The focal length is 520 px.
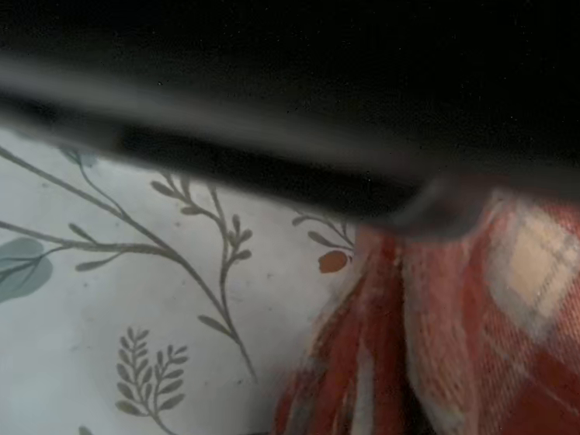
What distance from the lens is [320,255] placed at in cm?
18.7

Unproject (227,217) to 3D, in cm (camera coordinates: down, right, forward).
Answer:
(0.0, -1.8, 18.3)

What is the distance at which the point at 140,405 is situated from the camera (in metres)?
0.169

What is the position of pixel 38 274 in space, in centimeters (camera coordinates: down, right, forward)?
(1.5, -6.8, 17.0)

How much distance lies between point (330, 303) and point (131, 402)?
0.065 m

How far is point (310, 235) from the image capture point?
0.187m

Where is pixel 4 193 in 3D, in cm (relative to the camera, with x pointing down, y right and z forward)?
(-0.7, -7.7, 17.2)

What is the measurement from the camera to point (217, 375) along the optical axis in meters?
0.175

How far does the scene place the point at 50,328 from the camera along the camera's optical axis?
168 mm

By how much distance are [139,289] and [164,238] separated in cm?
1.6

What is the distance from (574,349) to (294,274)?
0.117m

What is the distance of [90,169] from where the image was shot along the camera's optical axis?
17.7 cm

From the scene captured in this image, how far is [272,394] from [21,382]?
68mm

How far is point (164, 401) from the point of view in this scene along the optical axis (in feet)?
0.561

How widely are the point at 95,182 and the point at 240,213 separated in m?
0.042

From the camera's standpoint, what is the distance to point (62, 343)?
0.168 meters

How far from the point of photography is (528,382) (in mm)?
187
